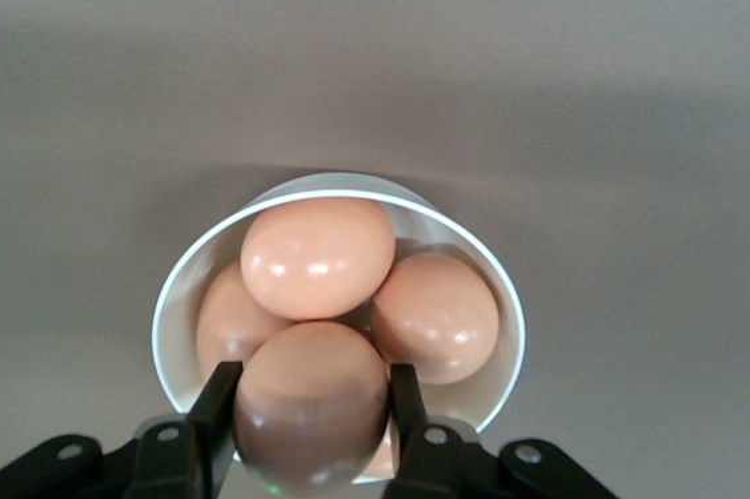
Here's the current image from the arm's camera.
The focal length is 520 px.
The location of the egg located at [311, 406]: how do I move the white bowl located at [505, 306] there, using the camera's left/right, up/down and forward/back?
(A) right 60 millimeters, down 17 millimeters, back 39 millimeters (B) left 60 millimeters, down 17 millimeters, back 39 millimeters
Answer: (B) left 60 millimeters, down 17 millimeters, back 39 millimeters
Is the egg less broad than 90 millimeters?
(A) Yes (B) No
Answer: (A) Yes
